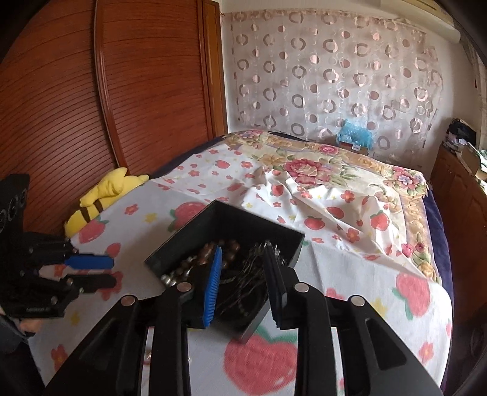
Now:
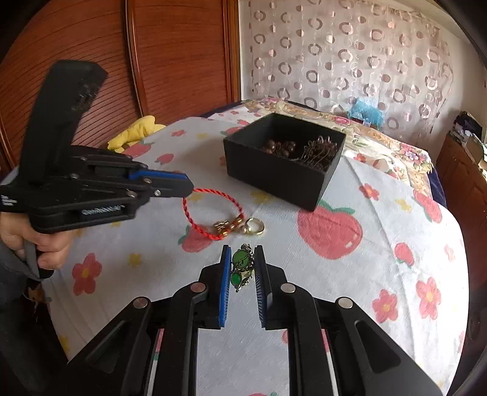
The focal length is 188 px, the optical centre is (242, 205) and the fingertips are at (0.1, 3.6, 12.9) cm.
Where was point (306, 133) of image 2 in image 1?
[255, 227]
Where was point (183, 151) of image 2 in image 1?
[131, 240]
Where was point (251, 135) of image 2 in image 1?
[187, 237]
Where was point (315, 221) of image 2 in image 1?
[244, 356]
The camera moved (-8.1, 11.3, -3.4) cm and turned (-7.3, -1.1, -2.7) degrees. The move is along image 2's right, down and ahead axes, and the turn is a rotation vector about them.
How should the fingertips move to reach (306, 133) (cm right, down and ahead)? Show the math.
Same point in image 1: (255, 227)
Lens distortion: too large to triangulate
Estimated depth ~ 26.2 cm
Right of the camera ~ 9.8 cm
Down from the camera ~ -11.1 cm
From the fingertips = (right, down, depth) - fingertips = (9.8, -11.1, 26.2) - (0.1, 3.6, 12.9) = (9.7, -14.7, 13.3) cm
Between the fingers? no
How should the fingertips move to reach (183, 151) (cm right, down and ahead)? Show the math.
Same point in image 1: (131, 240)
Lens distortion: too large to triangulate
Estimated depth ~ 31.2 cm
Right of the camera ~ -10.4 cm
Down from the camera ~ -9.5 cm
From the fingertips = (right, down, depth) - fingertips = (-10.4, -9.5, 31.2) - (0.1, 3.6, 12.9) = (-10.5, -13.1, 18.3) cm
Between the fingers? no
